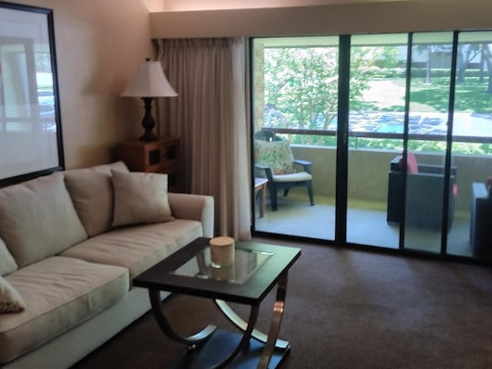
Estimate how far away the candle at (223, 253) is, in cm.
252.0
